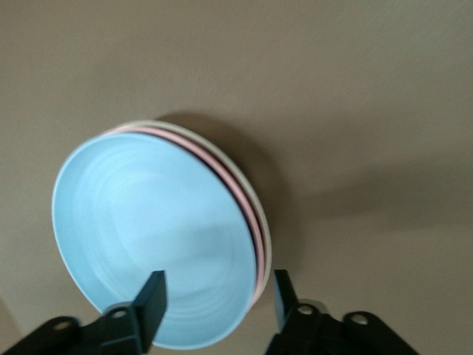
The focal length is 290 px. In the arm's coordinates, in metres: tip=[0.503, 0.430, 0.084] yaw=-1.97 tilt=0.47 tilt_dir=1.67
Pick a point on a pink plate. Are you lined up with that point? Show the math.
Pink plate: at (248, 214)
Going straight down, the gripper lands at: (251, 239)
Error right in the picture ~ -0.004 m
Error up in the picture ~ 0.018 m
Picture right, in the arm's axes = (cos(yaw), sin(yaw)) = (cos(-1.97), sin(-1.97)) = (-0.389, -0.921)
Picture up, in the arm's axes = (-sin(yaw), cos(yaw)) = (0.921, -0.389)
Move = error right * picture right + error up * picture up = -0.004 * (-0.389, -0.921) + 0.018 * (0.921, -0.389) = (0.018, -0.003) m
Goal = tip + move = (0.503, 0.430) + (0.018, -0.003) = (0.521, 0.427) m
Distance to move = sqrt(0.018**2 + (-0.003)**2) = 0.018 m
Lined up (within 0.02 m)? 0.018 < 0.02, so yes
